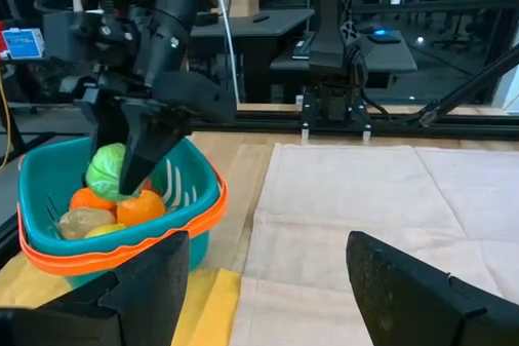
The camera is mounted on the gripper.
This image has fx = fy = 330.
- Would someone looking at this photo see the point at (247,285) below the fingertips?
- yes
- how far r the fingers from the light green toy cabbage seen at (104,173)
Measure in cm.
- 22.3 cm
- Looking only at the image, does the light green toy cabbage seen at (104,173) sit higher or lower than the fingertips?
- higher
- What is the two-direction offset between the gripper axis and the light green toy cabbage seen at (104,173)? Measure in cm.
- left by 12.9 cm; down by 3.1 cm
